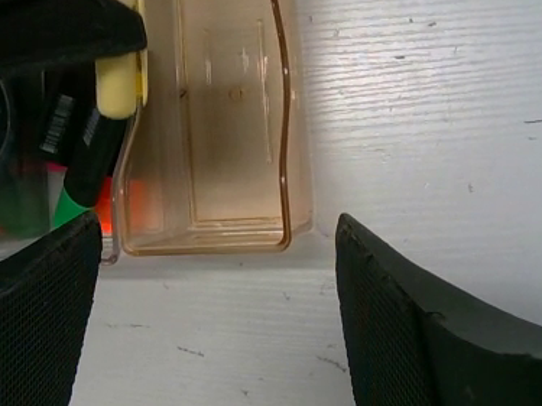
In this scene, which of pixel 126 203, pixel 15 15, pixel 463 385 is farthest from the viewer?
pixel 126 203

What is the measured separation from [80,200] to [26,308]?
8.59 inches

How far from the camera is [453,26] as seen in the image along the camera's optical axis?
28.0cm

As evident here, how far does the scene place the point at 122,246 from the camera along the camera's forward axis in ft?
0.845

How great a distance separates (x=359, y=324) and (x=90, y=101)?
0.232m

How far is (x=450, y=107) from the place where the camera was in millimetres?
282

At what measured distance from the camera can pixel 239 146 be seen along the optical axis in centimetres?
31.1

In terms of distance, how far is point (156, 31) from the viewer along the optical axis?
12.09 inches

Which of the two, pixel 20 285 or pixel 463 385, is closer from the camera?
pixel 463 385

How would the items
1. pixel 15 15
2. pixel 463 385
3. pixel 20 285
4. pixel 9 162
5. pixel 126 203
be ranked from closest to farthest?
pixel 463 385, pixel 20 285, pixel 15 15, pixel 126 203, pixel 9 162

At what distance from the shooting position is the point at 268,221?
1.012ft

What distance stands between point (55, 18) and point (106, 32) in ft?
0.054

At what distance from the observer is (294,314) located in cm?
30.7

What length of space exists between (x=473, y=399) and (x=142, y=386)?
297 millimetres

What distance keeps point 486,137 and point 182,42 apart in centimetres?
17.1

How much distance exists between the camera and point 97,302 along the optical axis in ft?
1.110

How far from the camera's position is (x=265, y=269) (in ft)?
1.019

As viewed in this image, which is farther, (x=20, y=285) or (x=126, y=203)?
(x=126, y=203)

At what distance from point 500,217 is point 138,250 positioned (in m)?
0.173

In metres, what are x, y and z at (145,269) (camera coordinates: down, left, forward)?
(0.038, 0.073, 0.329)

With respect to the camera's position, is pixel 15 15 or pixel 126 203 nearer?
pixel 15 15

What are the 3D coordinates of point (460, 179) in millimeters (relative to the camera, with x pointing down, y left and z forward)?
(-12, -92, 282)

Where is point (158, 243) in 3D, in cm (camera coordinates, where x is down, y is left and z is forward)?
(1.9, 5.4, 27.1)
